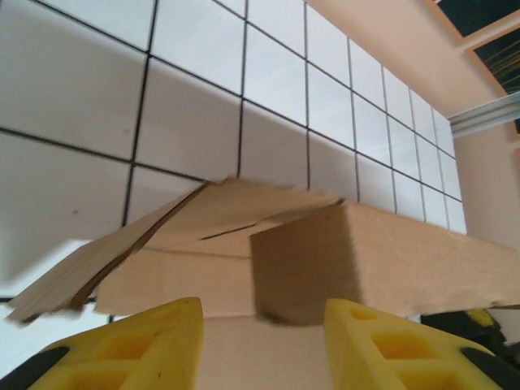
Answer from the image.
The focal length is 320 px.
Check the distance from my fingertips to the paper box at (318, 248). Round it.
2 inches
